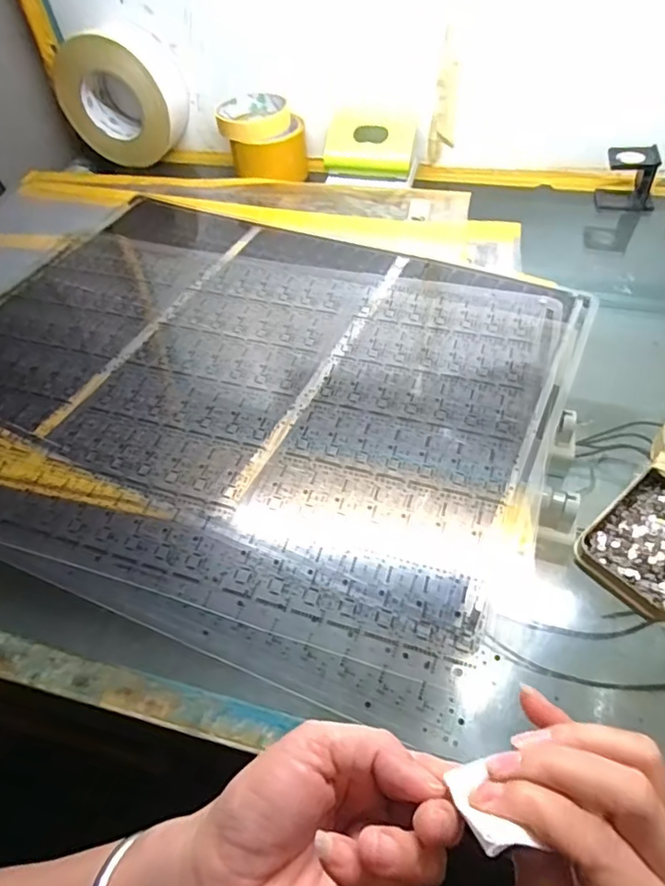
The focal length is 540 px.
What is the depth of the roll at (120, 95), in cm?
65.1
